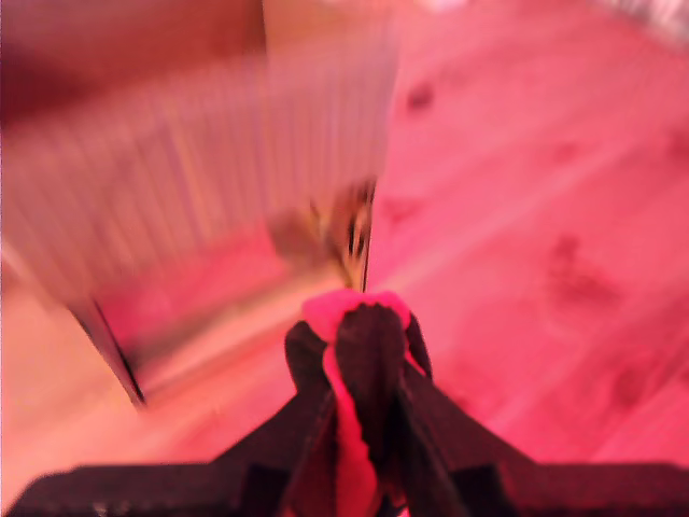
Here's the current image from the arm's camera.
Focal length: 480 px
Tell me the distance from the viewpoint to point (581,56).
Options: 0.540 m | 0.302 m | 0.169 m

0.540 m

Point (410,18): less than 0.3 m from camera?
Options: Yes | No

No

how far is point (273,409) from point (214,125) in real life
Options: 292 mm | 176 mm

176 mm

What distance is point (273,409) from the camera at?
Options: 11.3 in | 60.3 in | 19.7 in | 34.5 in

11.3 in

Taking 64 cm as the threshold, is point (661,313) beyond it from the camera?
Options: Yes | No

No

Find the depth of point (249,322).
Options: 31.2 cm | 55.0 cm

31.2 cm

